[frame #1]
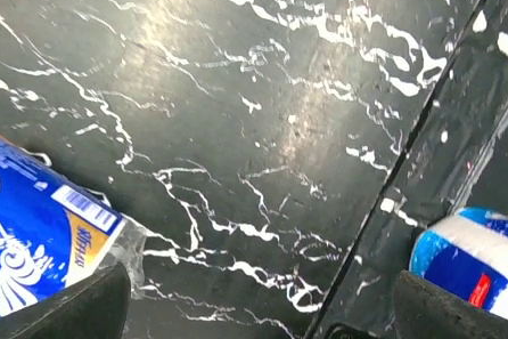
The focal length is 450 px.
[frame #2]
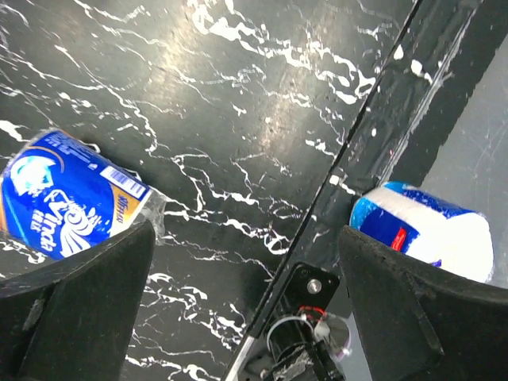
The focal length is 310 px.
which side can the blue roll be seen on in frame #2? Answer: left
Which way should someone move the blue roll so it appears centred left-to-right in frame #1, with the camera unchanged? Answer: right
